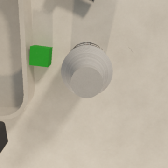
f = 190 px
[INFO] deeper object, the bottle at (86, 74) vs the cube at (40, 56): the cube
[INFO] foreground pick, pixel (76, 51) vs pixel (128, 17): pixel (76, 51)
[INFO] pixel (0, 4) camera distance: 304 millimeters
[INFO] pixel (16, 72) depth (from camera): 333 millimeters
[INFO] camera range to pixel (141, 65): 328 millimeters
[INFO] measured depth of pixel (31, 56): 298 millimeters
